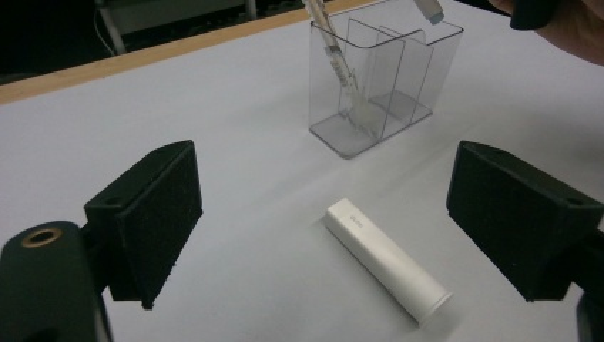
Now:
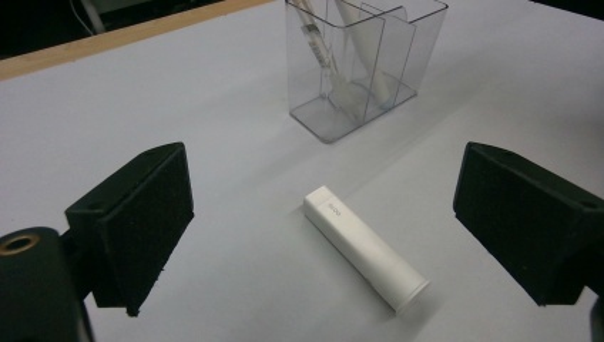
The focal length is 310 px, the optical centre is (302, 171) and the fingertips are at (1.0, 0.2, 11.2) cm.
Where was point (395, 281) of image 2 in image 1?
[418, 293]
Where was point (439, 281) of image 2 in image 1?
[462, 294]
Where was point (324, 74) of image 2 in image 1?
[344, 93]
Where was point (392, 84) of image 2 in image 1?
[409, 103]
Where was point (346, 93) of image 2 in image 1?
[365, 111]
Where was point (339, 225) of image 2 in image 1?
[361, 237]
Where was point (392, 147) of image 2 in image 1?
[409, 163]
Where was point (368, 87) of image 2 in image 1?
[386, 106]
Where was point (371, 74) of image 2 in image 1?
[389, 93]
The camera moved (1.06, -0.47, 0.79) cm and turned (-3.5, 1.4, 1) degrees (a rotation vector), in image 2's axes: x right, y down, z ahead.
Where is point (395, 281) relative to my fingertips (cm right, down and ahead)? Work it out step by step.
Same point in image 1: (418, 293)
Lens distortion: small
With the camera's turn undone = (418, 293) rotated by (3.5, -1.4, -1) degrees = (409, 269)
Shift in x = 409 − 395 = 14 px
Pixels from centre = 409 − 302 = 107 px
Depth = (focal length × move right − pixels from centre × move ahead) / shift = (310 × 1.06 − 107 × 0.79) / 14 = (328.6 − 84.53) / 14 = 244.07 / 14 = 17.4 cm
Right of the camera = (x − centre x) × depth / focal length = (395 − 302) × 17.4 / 310 = 5.2 cm
Down from the camera = (y − centre y) × depth / focal length = (281 − 171) × 17.4 / 310 = 6.2 cm
Offset = (right, down, depth) − fingertips = (5.2, 6.2, 17.4) − (1.0, 0.2, 11.2) = (4.2, 6.0, 6.2) cm
Between the fingers? no
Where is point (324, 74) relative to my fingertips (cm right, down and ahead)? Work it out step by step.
Same point in image 1: (344, 93)
Lens distortion: small, but there's too little parallax to triangulate reliably
Depth ≈ 22.5 cm
Right of the camera = (x − centre x) × depth / focal length = (324 − 302) × 22.5 / 310 = 1.6 cm
Down from the camera = (y − centre y) × depth / focal length = (74 − 171) × 22.5 / 310 = -7.0 cm
Offset = (right, down, depth) − fingertips = (1.6, -7.0, 22.5) − (1.0, 0.2, 11.2) = (0.6, -7.2, 11.3) cm
Between the fingers? no
